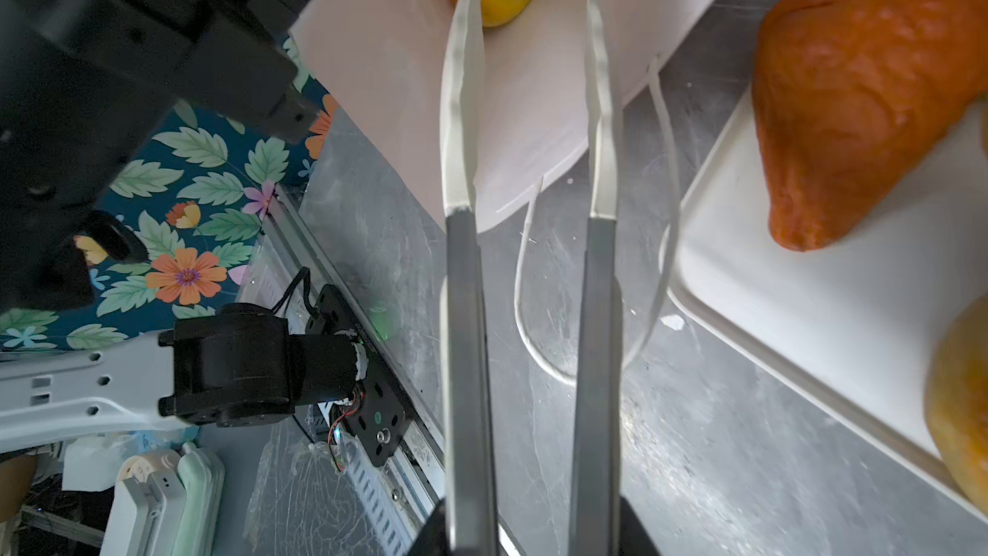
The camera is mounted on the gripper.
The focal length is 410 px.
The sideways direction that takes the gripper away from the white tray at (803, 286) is left.
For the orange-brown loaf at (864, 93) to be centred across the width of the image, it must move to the left.
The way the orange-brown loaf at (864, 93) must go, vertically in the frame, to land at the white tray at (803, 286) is down.
